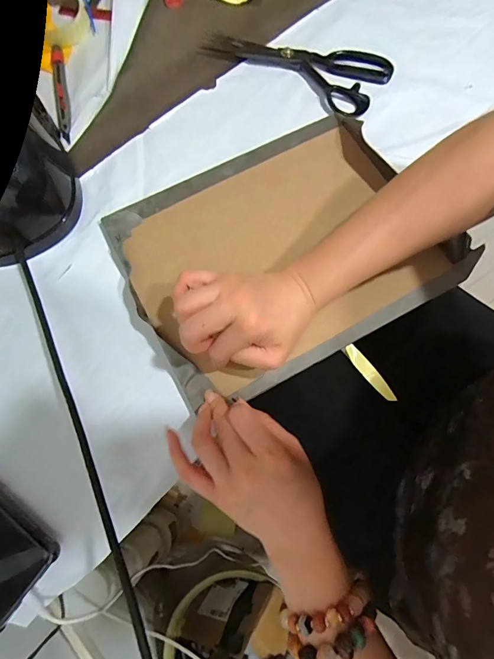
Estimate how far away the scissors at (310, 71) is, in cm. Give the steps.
Edge pixels: (200, 49), (390, 80)
True size across the line of sight ≈ 24.8 cm
Size in the image = sqrt((390 - 200)^2 + (80 - 49)^2) = 193 px
Focal length ≈ 370 px
Distance from the camera = focal length * true size / size in the image = 370 * 24.8 / 193 = 47.5 cm
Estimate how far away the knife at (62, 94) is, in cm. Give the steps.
Edge pixels: (55, 45), (68, 144)
True size across the line of sight ≈ 12.8 cm
Size in the image = sqrt((68 - 55)^2 + (144 - 45)^2) = 100 px
Distance from the camera = focal length * true size / size in the image = 370 * 12.8 / 100 = 47.4 cm
